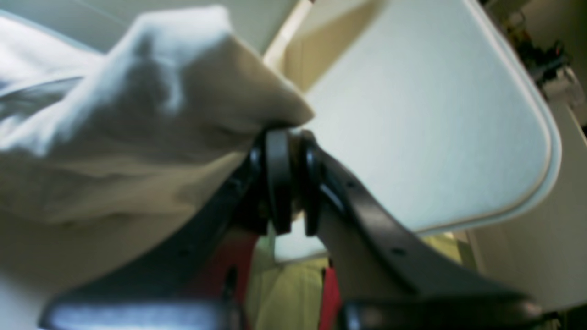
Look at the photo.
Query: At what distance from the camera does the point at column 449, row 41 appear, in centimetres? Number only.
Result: 30.2
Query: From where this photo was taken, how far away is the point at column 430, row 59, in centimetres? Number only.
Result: 31.9
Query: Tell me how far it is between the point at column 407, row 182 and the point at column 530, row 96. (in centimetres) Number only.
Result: 14.0
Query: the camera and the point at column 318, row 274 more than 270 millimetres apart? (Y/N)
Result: Y
